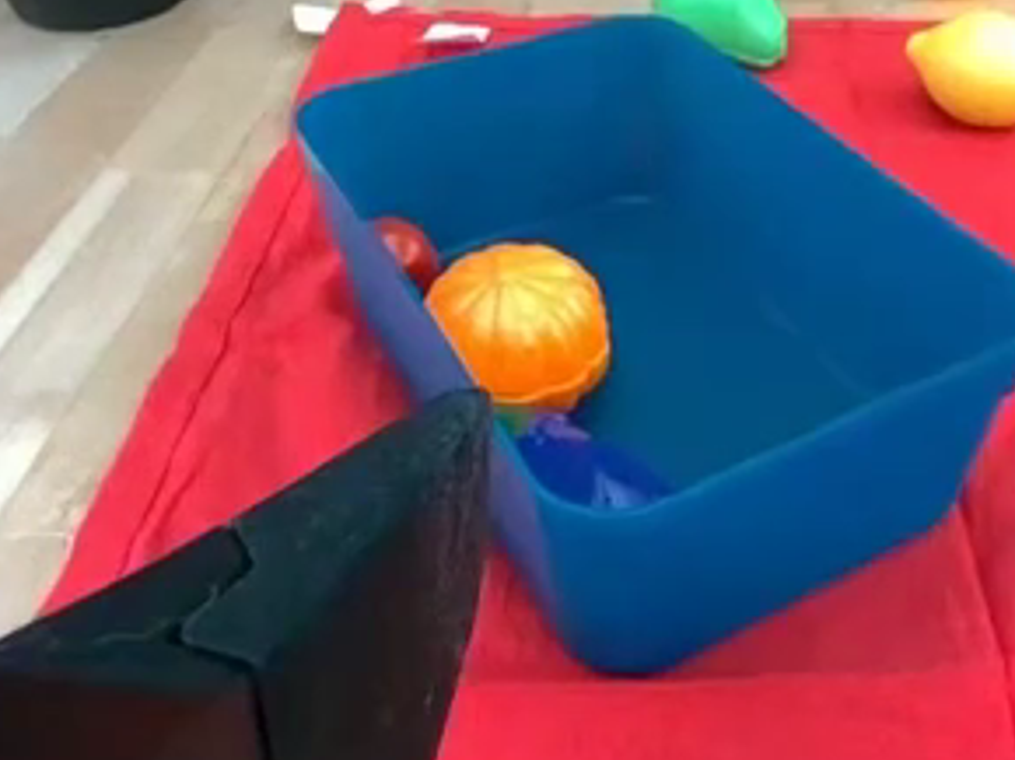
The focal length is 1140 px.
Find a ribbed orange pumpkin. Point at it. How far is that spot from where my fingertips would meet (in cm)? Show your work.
Where the fingertips would meet: at (761, 447), depth ≈ 11.0 cm
Ribbed orange pumpkin: at (519, 309), depth ≈ 29.1 cm
Ahead = object depth - fingertip depth = 29.1 - 11.0 = 18.1 cm
Right of the fingertips ≈ -4.5 cm
Down from the fingertips ≈ -0.4 cm
Distance = √(ahead² + right² + down²) = √(18.1² + (-4.5)² + (-0.4)²) = 18.7 cm
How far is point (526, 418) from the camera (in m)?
0.286
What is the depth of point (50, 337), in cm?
33.8
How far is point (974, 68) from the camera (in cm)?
41.9
